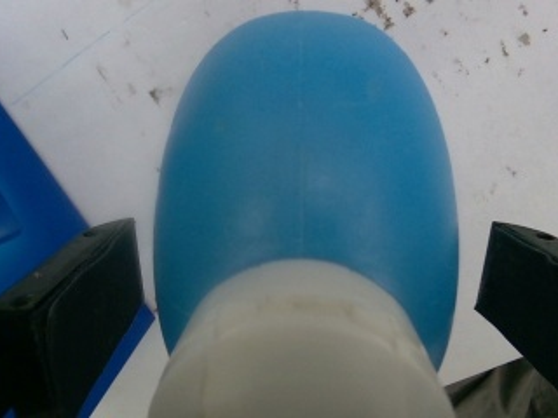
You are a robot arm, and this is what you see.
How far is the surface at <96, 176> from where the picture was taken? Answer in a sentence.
The camera sees the surface at <96, 176> at a depth of 23 cm.
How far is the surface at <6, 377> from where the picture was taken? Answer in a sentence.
The camera sees the surface at <6, 377> at a depth of 6 cm.
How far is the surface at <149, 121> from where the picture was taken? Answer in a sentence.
The camera sees the surface at <149, 121> at a depth of 22 cm.
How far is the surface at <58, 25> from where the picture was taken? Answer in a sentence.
The camera sees the surface at <58, 25> at a depth of 20 cm.
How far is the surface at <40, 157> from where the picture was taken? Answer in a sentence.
The camera sees the surface at <40, 157> at a depth of 23 cm.
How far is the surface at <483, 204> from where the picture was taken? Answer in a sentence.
The camera sees the surface at <483, 204> at a depth of 22 cm.
